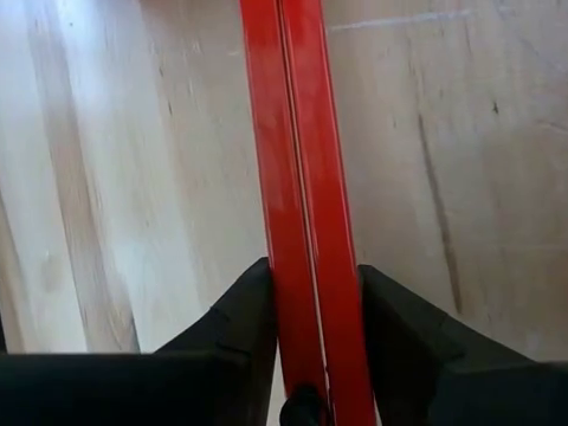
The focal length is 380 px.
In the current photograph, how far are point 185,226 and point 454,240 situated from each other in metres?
0.10

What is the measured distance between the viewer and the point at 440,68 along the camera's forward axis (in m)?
0.10

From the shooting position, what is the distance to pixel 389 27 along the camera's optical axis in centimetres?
10.7

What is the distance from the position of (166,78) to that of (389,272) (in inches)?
4.54

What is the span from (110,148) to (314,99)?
0.414 feet

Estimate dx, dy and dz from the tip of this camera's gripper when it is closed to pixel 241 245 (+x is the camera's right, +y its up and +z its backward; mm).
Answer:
(-25, 8, -31)

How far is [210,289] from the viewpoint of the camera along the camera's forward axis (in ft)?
0.49

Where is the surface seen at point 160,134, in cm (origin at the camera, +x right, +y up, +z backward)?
(-5.1, 3.3, -15.9)

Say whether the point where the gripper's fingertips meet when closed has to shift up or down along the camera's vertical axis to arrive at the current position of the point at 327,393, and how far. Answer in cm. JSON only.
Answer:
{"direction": "down", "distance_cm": 1.9}

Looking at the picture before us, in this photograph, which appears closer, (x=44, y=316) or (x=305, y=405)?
(x=305, y=405)

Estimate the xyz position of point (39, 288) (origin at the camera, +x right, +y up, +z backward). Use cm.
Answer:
(-14.4, -4.4, -22.4)

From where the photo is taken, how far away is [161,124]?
6.25 inches

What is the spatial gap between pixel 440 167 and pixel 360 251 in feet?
0.11

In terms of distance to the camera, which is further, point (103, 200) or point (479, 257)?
point (103, 200)

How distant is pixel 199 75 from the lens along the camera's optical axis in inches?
5.75

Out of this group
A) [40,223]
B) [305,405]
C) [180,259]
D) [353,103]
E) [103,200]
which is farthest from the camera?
[40,223]

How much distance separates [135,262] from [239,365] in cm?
13.2

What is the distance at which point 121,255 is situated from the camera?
18.0cm

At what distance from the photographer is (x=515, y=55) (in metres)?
0.09

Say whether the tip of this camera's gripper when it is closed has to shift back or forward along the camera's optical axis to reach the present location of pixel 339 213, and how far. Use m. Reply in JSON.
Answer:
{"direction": "back", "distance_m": 0.024}

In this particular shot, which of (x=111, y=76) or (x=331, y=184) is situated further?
(x=111, y=76)

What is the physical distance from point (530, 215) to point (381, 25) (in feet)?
0.21

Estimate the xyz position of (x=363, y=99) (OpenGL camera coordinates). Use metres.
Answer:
(0.023, 0.033, -0.113)

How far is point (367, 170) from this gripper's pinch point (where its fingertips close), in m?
0.04

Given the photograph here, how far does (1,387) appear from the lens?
0.116 ft

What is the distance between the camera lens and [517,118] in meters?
0.09

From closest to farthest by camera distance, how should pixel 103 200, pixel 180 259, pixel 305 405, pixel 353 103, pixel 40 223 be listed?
pixel 305 405 → pixel 353 103 → pixel 180 259 → pixel 103 200 → pixel 40 223
